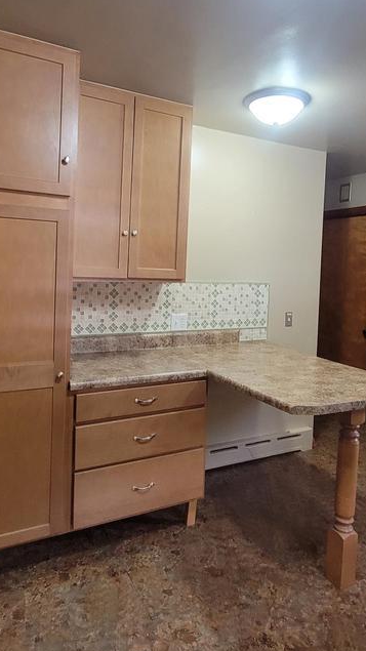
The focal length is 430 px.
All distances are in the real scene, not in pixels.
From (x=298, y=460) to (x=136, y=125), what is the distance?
2.67 m

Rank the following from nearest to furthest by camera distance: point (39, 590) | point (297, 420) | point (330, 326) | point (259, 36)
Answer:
1. point (259, 36)
2. point (39, 590)
3. point (297, 420)
4. point (330, 326)

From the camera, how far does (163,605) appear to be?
1.95 m

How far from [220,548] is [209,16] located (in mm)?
2467

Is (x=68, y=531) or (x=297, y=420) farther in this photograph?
(x=297, y=420)

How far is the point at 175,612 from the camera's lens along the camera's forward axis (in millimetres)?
1909

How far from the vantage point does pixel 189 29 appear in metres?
1.67

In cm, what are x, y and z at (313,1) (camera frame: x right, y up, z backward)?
(47, 118, -145)

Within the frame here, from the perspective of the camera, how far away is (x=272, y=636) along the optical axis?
5.93 ft

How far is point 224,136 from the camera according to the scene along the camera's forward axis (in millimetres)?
2949

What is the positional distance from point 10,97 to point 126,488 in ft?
6.20

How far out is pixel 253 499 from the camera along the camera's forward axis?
111 inches

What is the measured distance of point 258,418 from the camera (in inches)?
131

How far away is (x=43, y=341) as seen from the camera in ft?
6.37

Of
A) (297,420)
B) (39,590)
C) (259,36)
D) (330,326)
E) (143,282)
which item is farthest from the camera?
(330,326)

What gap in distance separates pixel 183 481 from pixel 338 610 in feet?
2.88

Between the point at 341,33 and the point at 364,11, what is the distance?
0.15m

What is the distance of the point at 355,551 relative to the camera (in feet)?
6.91

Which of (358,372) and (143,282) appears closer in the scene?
(358,372)

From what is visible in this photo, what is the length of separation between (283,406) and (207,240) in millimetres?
1606

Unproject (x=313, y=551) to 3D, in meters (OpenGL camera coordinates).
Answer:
(0.67, -1.14, -2.33)

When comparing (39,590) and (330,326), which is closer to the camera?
(39,590)

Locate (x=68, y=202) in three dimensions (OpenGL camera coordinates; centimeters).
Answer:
(-52, 57, -191)
